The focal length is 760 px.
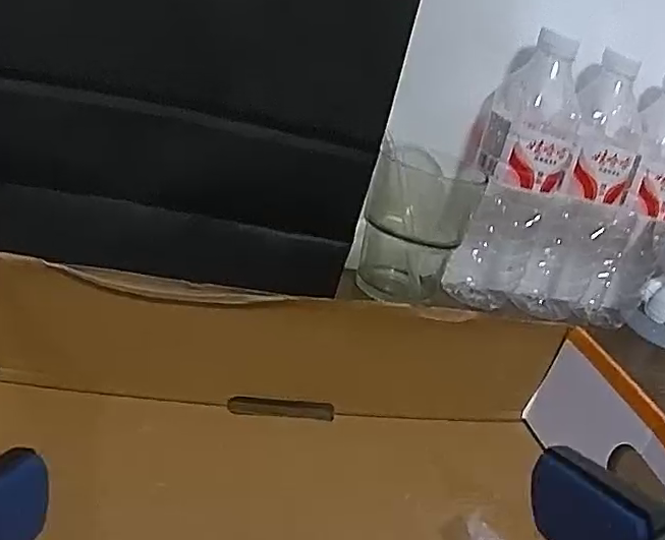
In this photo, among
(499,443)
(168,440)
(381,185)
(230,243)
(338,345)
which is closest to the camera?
(168,440)

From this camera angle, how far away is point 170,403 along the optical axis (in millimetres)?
388

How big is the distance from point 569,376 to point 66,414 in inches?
11.07

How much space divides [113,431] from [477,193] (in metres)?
0.331

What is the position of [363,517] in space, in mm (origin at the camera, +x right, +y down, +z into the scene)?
(15, 118, 352)

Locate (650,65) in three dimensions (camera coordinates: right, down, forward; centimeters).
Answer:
(27.8, -17.7, 60.6)

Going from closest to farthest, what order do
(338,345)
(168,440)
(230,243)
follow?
(168,440) → (338,345) → (230,243)

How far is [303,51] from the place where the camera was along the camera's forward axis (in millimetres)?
434

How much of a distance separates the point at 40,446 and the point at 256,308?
12.6 cm

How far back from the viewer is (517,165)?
560 mm

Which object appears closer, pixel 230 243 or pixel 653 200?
pixel 230 243

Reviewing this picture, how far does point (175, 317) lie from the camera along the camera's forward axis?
36.9 cm

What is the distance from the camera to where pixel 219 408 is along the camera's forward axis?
15.64 inches

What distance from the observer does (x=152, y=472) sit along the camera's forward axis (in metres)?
0.338

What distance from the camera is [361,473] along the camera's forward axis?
37.9 centimetres

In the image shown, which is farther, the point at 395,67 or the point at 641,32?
the point at 641,32

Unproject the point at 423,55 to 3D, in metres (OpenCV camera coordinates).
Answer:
(0.071, -0.166, 0.570)

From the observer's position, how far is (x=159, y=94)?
430 mm

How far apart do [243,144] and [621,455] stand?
28.1 centimetres

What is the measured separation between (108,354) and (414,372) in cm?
16.7

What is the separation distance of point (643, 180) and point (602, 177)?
4.4 cm

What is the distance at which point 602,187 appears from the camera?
58.2cm
